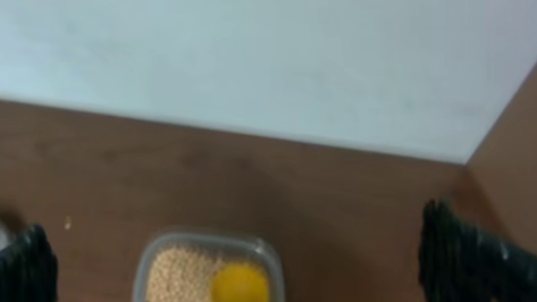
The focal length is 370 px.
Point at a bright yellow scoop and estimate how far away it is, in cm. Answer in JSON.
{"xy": [241, 288], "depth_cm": 40.8}
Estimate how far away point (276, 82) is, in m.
0.629
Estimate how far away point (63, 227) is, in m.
0.494
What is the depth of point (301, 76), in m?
0.621
